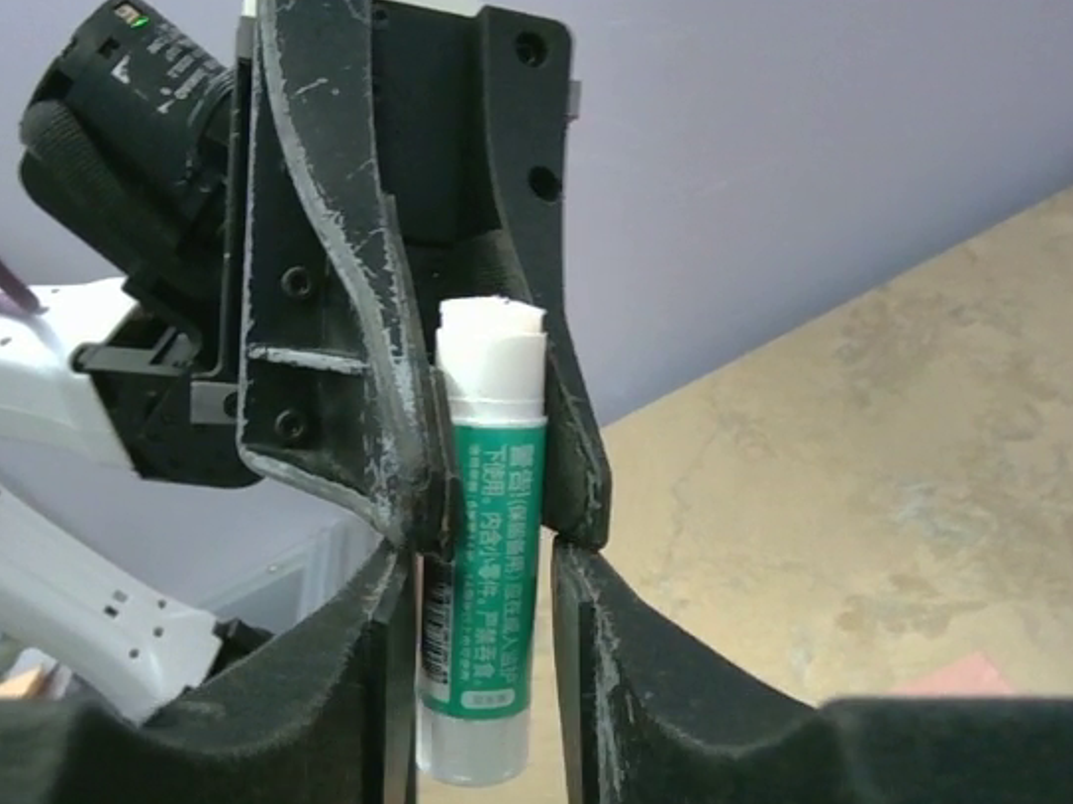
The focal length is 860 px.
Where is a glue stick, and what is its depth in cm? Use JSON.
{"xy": [482, 589], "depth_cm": 13.2}
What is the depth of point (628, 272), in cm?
70.5
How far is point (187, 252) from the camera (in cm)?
26.3
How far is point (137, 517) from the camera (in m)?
0.822
